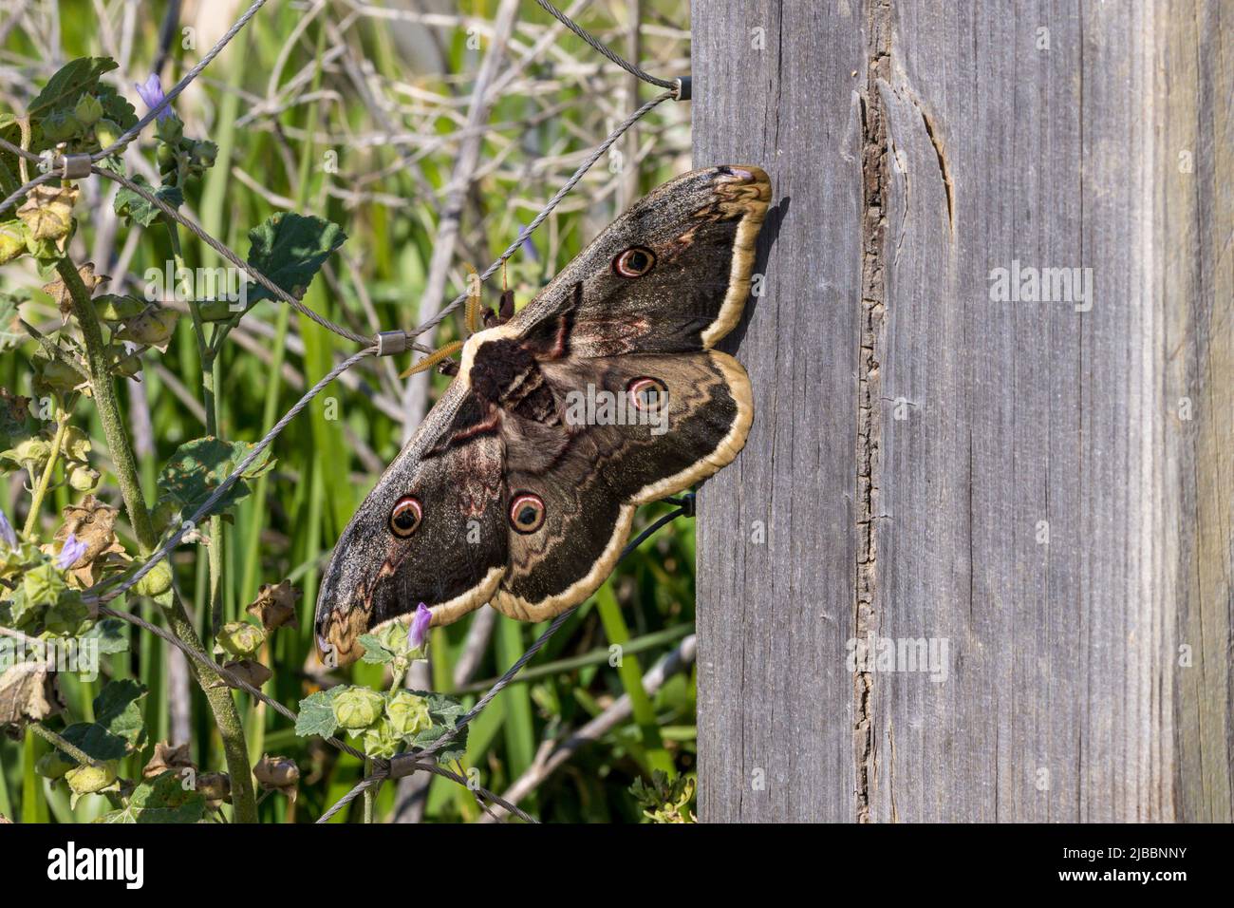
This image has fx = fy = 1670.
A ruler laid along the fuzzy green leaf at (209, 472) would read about 2.5 centimeters.
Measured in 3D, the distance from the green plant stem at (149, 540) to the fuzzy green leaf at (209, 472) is 1.9 centimeters.
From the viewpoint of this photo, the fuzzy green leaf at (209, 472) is 36.1 centimeters away.
